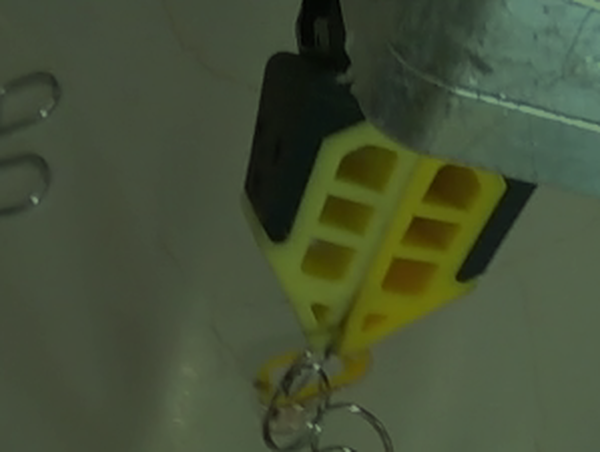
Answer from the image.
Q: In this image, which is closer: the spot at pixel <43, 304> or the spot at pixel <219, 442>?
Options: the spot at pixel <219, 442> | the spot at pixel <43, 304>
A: the spot at pixel <219, 442>
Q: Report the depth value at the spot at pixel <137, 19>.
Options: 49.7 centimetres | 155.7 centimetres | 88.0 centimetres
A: 49.7 centimetres
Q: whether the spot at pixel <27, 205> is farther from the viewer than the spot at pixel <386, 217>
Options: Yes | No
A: Yes
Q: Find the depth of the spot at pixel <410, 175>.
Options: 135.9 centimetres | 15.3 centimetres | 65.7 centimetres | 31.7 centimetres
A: 15.3 centimetres
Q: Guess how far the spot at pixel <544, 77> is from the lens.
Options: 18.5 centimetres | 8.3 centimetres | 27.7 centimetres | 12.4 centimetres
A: 8.3 centimetres
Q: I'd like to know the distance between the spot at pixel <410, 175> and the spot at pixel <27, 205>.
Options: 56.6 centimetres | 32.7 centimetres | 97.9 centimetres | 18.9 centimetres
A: 32.7 centimetres
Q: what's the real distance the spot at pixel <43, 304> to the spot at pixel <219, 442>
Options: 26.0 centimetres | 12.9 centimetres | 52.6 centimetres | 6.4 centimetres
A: 12.9 centimetres
